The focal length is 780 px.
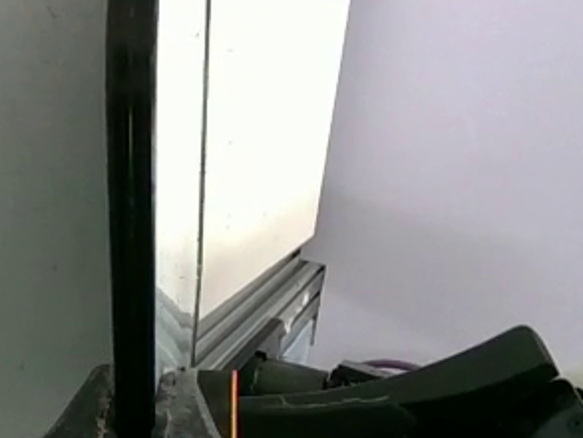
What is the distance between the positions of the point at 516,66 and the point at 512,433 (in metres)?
0.583

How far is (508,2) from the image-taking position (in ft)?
2.584

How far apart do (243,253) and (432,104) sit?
351 millimetres

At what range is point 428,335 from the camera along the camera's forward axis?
85.1 centimetres

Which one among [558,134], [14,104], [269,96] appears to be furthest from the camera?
[558,134]

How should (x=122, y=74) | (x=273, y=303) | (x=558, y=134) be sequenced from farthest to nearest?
1. (x=558, y=134)
2. (x=273, y=303)
3. (x=122, y=74)

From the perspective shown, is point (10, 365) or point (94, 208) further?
point (94, 208)

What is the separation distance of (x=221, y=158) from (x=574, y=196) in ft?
1.533

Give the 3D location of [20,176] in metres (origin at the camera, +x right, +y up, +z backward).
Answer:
(-0.086, 0.014, -0.241)

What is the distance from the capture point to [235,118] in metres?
0.466

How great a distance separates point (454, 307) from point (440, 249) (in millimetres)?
63

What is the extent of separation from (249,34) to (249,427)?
10.71 inches

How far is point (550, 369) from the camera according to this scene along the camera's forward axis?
271mm

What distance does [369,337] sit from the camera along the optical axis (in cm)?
86.6

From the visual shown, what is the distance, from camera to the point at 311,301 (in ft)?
2.729

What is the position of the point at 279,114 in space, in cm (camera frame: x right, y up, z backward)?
(-1.0, 7.3, -56.8)

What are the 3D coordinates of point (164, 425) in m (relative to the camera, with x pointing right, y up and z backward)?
(-0.018, -0.029, -0.108)

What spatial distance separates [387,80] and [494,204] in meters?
0.163

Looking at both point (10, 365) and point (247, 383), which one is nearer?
point (10, 365)

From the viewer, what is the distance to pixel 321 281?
85.6 cm

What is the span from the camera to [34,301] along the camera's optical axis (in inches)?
10.30

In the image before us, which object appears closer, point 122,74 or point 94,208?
point 122,74

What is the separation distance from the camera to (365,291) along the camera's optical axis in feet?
2.818
